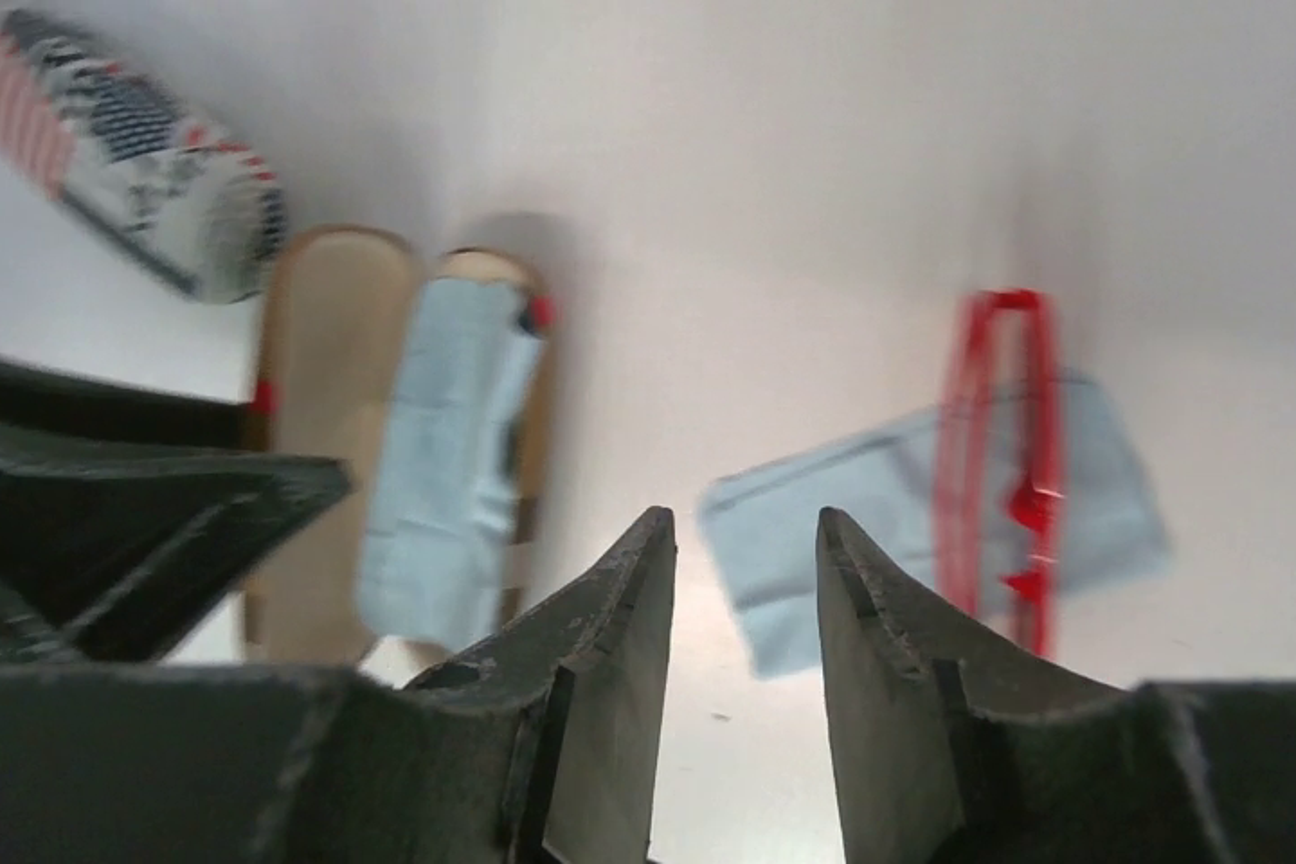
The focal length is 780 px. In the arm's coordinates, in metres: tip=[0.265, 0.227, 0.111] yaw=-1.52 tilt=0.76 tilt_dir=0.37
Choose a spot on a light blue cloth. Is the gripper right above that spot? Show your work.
Light blue cloth: pixel (447, 495)
Going straight down, the gripper lands at: (839, 429)
Gap right in the picture ≈ -0.137 m
Gap up in the picture ≈ -0.027 m
Picture right, in the arm's axes = (cos(yaw), sin(yaw)) = (cos(-1.52), sin(-1.52)) = (0.051, -0.999)
Picture up, in the arm's axes = (-sin(yaw), cos(yaw)) = (0.999, 0.051)
Move = gap right × picture right + gap up × picture up = -0.137 × (0.051, -0.999) + (-0.027) × (0.999, 0.051) = (-0.034, 0.135) m
New position = tip + move = (0.265, 0.227) + (-0.034, 0.135) = (0.231, 0.362) m
Distance to move = √((-0.034)² + 0.135²) = 0.139 m
Lined up (within 0.02 m)? 0.139 ≥ 0.02, so no
